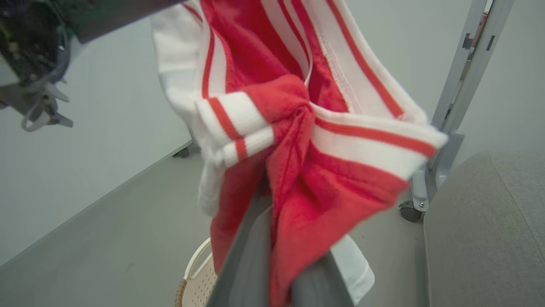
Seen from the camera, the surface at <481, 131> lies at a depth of 59.6 centimetres.
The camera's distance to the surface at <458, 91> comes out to 57.8 centimetres.
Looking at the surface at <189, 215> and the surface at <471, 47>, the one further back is the surface at <189, 215>.
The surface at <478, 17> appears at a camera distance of 48.4 centimetres.
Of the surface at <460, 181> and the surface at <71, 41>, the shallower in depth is the surface at <71, 41>.
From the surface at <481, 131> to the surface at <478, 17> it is 31.5 centimetres.
